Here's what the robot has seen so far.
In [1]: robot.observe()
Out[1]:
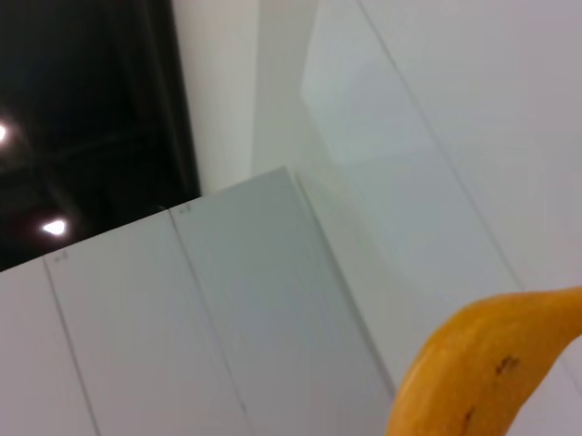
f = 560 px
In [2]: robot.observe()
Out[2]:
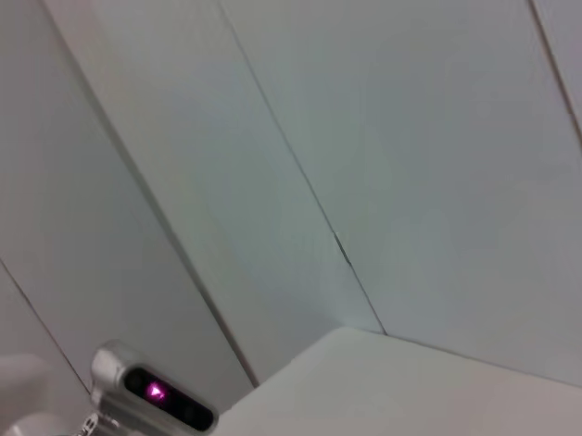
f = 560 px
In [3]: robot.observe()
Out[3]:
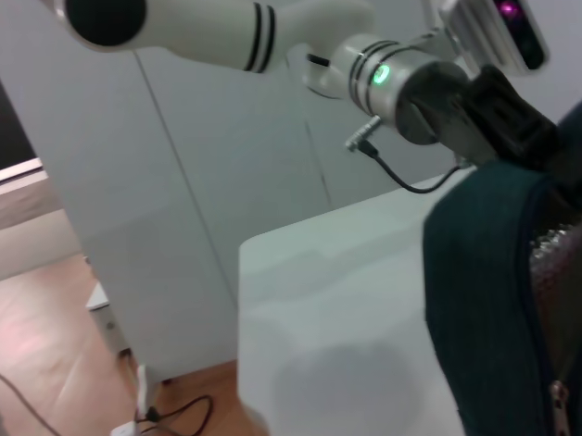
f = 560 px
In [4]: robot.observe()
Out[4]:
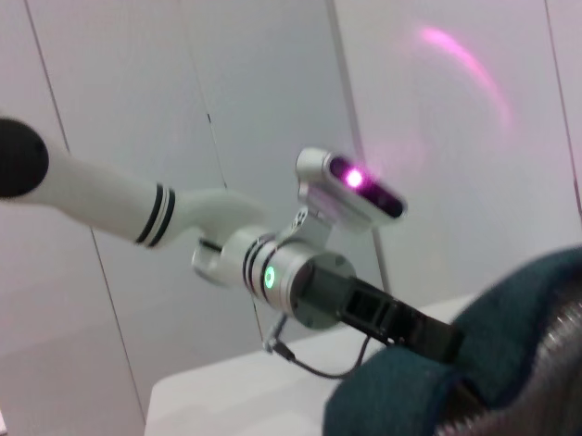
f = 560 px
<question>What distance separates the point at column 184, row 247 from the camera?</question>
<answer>1.46 meters</answer>
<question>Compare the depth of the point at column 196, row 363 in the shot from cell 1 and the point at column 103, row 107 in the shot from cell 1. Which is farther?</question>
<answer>the point at column 103, row 107 in the shot from cell 1</answer>
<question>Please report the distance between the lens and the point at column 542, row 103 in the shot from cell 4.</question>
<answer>0.68 meters</answer>
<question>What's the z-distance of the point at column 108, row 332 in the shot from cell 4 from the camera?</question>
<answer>1.50 meters</answer>
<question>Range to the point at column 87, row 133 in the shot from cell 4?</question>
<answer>1.40 meters</answer>
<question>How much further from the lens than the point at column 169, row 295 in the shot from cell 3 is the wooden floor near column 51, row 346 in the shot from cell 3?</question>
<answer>0.94 meters</answer>
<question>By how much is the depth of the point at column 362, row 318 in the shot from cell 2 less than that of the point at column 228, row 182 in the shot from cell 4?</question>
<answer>0.66 meters</answer>
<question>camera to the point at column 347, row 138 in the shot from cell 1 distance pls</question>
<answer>0.95 meters</answer>
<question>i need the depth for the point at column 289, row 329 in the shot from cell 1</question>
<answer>1.43 meters</answer>
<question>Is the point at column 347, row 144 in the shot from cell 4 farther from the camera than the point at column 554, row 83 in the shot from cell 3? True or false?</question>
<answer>true</answer>
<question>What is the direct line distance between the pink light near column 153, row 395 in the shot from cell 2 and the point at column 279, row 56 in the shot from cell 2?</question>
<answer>0.34 meters</answer>
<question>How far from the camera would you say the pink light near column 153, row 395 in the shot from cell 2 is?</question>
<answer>0.38 meters</answer>
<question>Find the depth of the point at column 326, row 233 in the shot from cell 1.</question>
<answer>1.40 meters</answer>
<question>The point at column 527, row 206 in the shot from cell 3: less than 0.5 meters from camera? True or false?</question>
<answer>true</answer>
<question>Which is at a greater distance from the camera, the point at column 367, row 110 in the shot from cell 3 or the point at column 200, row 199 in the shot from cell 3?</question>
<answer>the point at column 200, row 199 in the shot from cell 3</answer>
